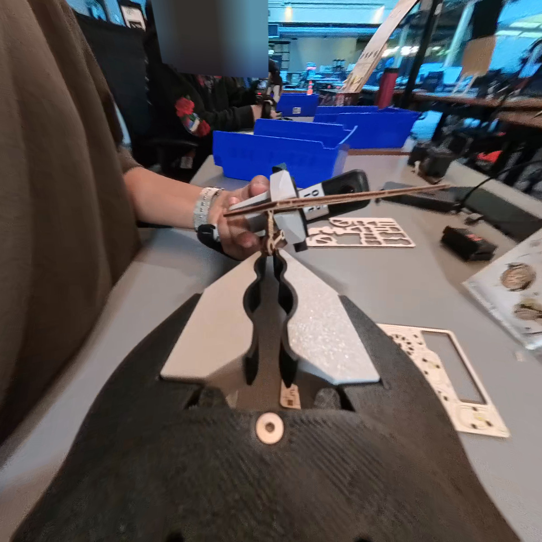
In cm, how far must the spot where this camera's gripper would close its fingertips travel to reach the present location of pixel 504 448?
21.4

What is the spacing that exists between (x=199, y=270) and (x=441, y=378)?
283mm

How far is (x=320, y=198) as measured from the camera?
12.8 centimetres

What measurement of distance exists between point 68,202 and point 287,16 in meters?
6.865

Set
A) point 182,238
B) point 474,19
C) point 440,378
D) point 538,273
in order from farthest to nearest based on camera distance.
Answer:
point 474,19 → point 182,238 → point 538,273 → point 440,378

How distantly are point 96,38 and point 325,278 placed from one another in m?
1.304

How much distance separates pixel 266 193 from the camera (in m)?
0.182

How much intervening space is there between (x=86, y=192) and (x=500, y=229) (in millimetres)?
595

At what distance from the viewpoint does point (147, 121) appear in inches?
41.86

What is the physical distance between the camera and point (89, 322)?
0.227 metres

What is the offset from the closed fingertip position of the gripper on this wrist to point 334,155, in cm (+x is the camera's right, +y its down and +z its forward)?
(12.1, -20.5, 28.1)

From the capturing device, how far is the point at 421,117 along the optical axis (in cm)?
349.4

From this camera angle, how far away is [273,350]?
216 mm

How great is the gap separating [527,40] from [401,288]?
6.405 metres

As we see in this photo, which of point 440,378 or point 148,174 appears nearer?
point 440,378

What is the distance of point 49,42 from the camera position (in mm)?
206

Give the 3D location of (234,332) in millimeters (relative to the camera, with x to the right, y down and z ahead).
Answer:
(-12, 21, 77)

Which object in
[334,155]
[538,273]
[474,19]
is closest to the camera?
[538,273]

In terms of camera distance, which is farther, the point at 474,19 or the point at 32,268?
the point at 474,19

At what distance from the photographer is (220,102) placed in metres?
0.997

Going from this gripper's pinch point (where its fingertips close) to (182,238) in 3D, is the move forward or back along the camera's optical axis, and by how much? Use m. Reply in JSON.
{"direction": "forward", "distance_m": 0.211}

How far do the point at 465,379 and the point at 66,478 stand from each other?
10.29 inches

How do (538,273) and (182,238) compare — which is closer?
(538,273)

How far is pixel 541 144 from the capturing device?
4.733 feet

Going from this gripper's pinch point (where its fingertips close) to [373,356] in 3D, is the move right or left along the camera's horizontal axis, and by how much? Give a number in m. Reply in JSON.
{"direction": "right", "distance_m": 0.032}

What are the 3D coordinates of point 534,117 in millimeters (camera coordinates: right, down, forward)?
(1636, -951, 1410)

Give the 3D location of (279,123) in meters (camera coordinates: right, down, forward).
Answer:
(0.024, -0.402, 0.621)
